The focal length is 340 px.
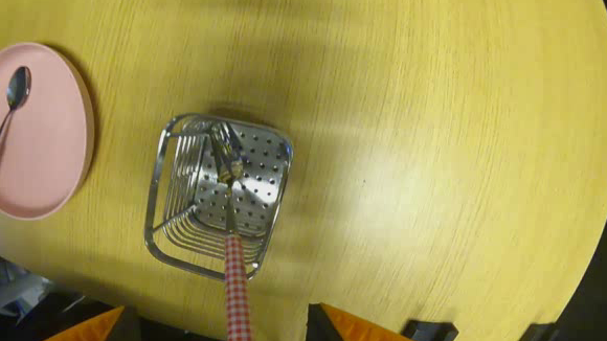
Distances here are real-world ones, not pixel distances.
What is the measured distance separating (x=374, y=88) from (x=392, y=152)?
6.1 cm

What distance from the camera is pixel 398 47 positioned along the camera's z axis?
0.27 metres

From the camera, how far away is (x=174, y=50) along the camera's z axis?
0.27 m

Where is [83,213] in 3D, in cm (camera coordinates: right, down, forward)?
(-21.7, 4.9, 28.9)

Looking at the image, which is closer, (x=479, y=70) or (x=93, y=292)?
(x=479, y=70)

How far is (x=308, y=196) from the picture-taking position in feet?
0.92

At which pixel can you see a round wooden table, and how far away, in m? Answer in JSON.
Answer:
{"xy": [384, 109], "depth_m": 0.273}

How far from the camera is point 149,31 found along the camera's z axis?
0.27 metres

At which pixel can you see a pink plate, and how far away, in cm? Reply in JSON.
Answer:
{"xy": [48, 155], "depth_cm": 27.9}

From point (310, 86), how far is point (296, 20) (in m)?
0.07

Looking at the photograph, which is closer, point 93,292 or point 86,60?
point 86,60

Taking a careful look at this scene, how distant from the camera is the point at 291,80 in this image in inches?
10.71

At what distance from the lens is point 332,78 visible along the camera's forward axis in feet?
0.89

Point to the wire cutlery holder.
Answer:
(186,206)

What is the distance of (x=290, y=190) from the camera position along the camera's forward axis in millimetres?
280

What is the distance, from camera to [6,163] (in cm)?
27.9

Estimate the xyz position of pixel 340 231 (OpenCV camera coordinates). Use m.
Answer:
(0.032, 0.058, 0.284)

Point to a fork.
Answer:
(232, 255)

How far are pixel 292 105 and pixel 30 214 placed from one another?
294 millimetres

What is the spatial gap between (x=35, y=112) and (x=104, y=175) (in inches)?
4.68
